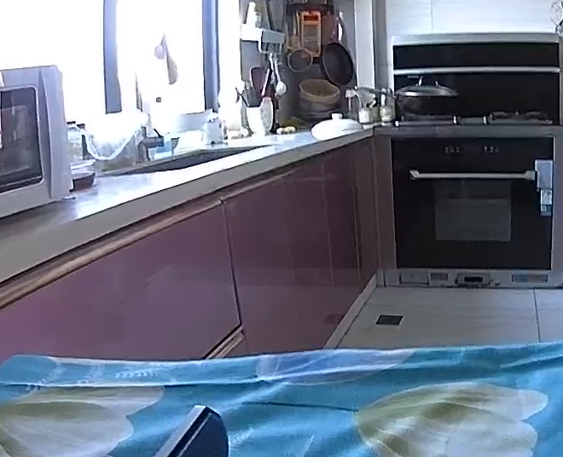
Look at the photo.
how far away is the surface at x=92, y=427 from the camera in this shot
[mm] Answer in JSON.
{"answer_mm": 375}
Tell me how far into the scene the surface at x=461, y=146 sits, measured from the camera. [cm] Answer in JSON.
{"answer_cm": 231.5}
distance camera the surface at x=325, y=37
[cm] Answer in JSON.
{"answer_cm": 289.7}
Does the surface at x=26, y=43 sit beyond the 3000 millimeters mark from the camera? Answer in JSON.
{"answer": false}
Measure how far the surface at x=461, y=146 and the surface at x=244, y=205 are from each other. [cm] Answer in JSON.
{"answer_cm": 138.5}
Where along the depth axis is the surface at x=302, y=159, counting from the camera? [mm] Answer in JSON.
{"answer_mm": 1697}
